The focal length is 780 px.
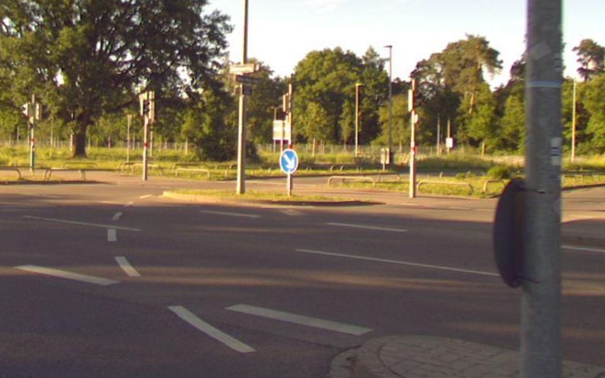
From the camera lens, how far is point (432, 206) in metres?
20.9

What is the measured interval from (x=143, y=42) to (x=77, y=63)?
4.62 meters

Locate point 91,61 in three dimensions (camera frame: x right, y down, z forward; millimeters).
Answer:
(-12960, -7635, 46409)

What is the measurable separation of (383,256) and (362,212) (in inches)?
312

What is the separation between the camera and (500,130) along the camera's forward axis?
6988 centimetres

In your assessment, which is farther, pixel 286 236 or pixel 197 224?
pixel 197 224

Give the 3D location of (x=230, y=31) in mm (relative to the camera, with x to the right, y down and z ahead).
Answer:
(-4884, -10389, 52628)

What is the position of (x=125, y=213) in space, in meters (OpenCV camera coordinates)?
(-3.40, 0.49, 14.78)

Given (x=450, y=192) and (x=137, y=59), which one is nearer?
(x=450, y=192)

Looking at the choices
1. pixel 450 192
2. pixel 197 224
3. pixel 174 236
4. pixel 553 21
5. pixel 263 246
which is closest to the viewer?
pixel 553 21

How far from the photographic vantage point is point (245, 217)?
15.1 metres

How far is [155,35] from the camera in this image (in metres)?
53.4

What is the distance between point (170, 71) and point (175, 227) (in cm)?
4399

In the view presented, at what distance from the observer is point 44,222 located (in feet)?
42.4

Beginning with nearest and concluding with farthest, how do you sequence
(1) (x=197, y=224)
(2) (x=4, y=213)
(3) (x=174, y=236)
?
(3) (x=174, y=236) < (1) (x=197, y=224) < (2) (x=4, y=213)

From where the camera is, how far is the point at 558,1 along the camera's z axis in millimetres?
4423

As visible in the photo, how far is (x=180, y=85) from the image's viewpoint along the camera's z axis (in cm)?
5577

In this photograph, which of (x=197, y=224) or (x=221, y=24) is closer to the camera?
(x=197, y=224)

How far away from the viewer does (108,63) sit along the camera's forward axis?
52079mm

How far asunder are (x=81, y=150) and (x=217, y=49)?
12250mm

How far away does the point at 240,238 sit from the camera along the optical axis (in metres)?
11.5

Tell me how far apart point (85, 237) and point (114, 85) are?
4579cm

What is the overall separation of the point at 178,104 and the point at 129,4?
23.4 ft
